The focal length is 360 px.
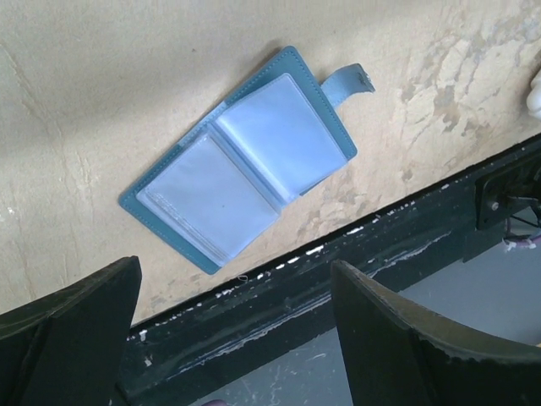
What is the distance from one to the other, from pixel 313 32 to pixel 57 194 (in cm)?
20.4

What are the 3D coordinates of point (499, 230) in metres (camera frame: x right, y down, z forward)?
(0.283, 0.034, 0.460)

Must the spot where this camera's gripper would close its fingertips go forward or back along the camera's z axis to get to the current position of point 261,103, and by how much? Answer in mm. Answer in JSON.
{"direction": "forward", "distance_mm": 94}

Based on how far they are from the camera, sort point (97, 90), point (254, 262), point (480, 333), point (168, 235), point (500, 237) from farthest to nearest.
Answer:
point (500, 237) → point (254, 262) → point (168, 235) → point (97, 90) → point (480, 333)

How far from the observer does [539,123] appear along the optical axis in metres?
0.419

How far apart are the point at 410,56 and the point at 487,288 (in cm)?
36.4

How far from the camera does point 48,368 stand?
78 mm

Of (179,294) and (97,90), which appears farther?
(179,294)

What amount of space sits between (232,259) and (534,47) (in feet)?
1.164

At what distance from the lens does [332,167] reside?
286 mm

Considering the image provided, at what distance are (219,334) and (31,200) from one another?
7.73 inches

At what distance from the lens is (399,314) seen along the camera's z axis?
0.091 meters

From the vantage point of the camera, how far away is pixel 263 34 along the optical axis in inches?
9.51

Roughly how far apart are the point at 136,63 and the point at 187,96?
1.44 inches

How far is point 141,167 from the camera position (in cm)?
24.2

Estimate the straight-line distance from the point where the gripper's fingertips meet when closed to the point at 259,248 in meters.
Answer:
0.170

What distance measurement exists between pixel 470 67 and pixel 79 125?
329 mm

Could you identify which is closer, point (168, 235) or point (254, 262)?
point (168, 235)

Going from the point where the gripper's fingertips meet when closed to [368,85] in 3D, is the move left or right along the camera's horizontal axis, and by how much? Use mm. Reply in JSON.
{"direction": "right", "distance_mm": 78}

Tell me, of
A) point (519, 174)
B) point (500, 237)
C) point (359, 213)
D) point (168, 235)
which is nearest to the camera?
point (168, 235)

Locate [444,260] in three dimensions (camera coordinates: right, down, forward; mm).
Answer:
(204, 67, 436)

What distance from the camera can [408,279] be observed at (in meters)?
0.420

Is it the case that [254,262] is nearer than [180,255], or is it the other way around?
[180,255]

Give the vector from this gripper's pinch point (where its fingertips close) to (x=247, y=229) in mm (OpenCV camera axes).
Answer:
(-3, -5, 136)

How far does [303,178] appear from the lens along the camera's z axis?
28.7cm

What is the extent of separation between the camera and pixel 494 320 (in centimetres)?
56.2

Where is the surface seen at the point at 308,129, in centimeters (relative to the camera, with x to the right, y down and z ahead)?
(2.6, -5.2, 26.0)
